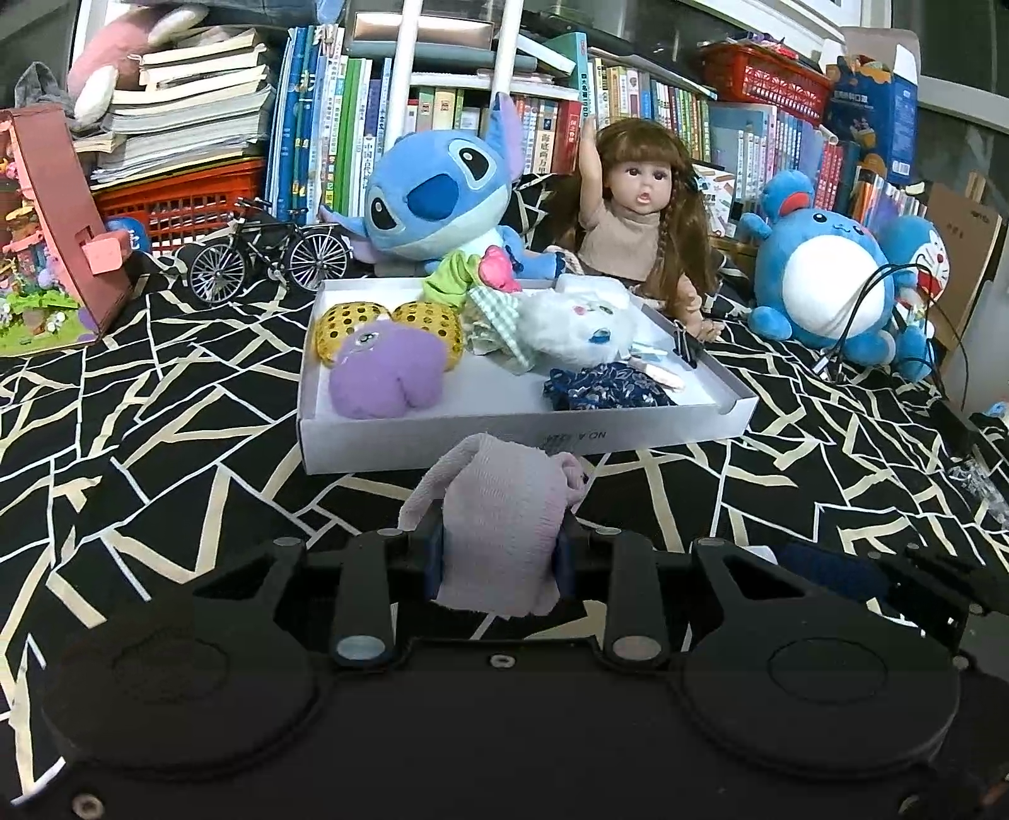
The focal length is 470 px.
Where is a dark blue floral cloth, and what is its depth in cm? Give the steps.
Pixel: (606, 388)
Opposite edges: (543, 388), (657, 383)
Span in pixels = sqrt((657 - 543)**2 + (388 - 383)**2) = 114 px
Real span ~ 7.8 cm
Distance = focal length * real span / span in pixels = 470 * 7.8 / 114 = 32.2 cm
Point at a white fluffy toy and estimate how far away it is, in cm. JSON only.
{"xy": [574, 322], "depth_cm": 30.1}
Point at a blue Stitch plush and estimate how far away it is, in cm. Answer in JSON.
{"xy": [436, 196], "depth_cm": 38.8}
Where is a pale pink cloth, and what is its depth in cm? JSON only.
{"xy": [505, 511], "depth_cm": 11.7}
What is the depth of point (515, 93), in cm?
46.5
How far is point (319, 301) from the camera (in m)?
0.369
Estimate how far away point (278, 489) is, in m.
0.223
